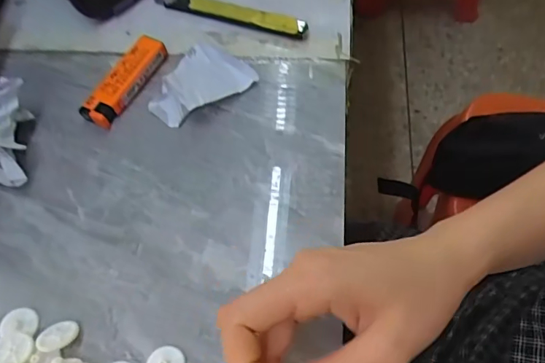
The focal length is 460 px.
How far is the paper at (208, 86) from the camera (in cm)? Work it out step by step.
Endpoints: (149, 111), (242, 60)
Physical size ≈ 7.9 cm
Size in pixels = √((242 − 149)² + (111 − 60)²) = 106 px
Depth = focal length × physical size ÷ size in pixels = 460 × 7.9 ÷ 106 = 34.3 cm
